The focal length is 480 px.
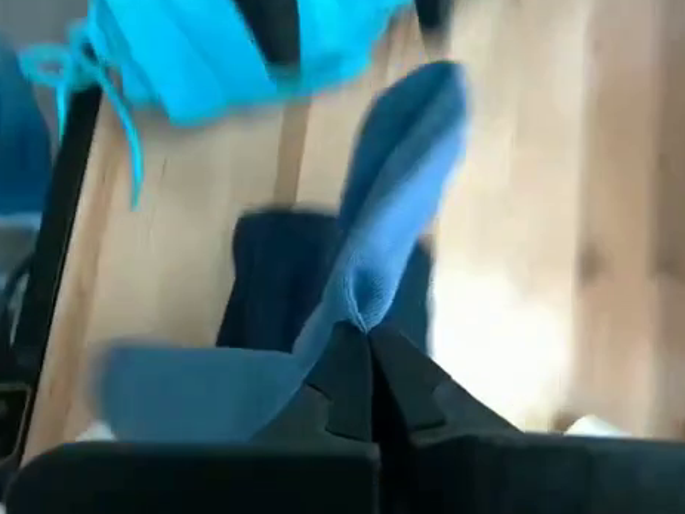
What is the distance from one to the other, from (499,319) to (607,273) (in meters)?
0.072

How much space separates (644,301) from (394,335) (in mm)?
267

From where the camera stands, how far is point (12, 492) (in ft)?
0.109

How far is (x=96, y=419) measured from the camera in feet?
0.909

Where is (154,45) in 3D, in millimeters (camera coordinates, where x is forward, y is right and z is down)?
(274, -111, -125)

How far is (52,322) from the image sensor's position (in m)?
0.288

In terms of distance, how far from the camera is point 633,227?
307 mm

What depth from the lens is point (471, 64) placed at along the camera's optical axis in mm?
324

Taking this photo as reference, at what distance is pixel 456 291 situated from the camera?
0.979 ft

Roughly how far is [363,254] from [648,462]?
7.8 cm

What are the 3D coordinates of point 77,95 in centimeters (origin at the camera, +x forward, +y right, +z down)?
(31.4, -18.2, -11.1)

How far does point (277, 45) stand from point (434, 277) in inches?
7.98

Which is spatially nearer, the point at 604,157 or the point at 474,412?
the point at 474,412

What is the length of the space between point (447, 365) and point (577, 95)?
7.66 inches

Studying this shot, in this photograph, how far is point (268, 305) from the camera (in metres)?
0.243

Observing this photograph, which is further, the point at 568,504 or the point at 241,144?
the point at 241,144

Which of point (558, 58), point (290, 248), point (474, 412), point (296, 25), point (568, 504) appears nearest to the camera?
point (568, 504)

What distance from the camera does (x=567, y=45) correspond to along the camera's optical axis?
32.8cm

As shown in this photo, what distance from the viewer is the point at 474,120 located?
0.318 meters

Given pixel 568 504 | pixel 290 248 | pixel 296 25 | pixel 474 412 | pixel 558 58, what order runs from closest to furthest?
pixel 568 504
pixel 474 412
pixel 296 25
pixel 290 248
pixel 558 58

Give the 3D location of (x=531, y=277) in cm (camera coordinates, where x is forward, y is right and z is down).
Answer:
(30.1, 11.5, 1.3)

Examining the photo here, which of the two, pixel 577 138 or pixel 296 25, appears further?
pixel 577 138

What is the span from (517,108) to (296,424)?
30.8 centimetres
